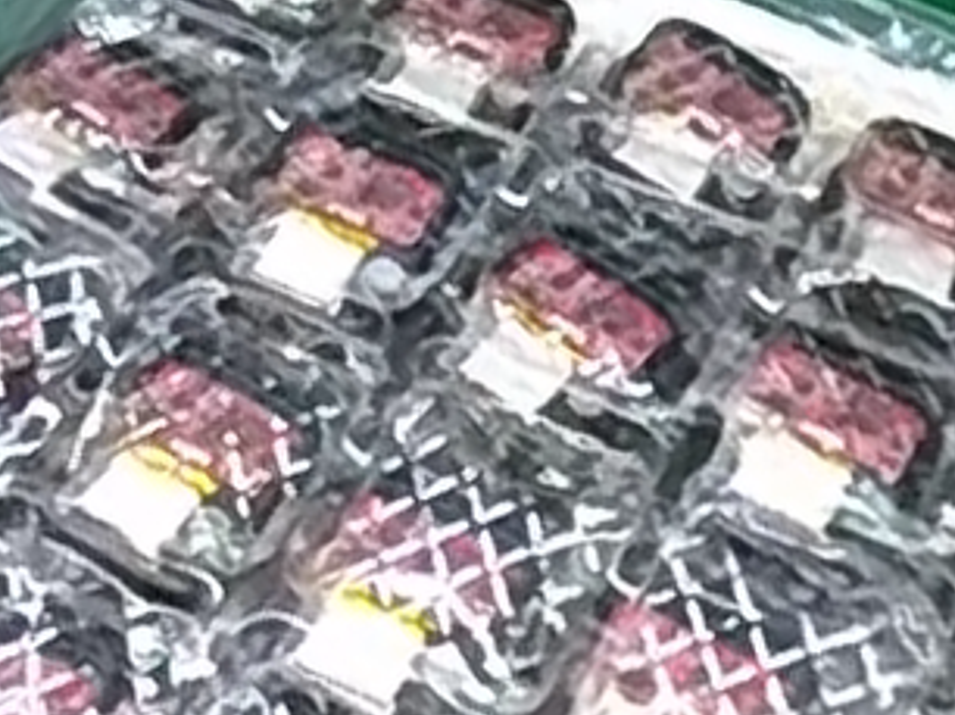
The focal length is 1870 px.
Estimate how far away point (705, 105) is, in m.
0.362
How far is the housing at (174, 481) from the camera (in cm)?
31.8
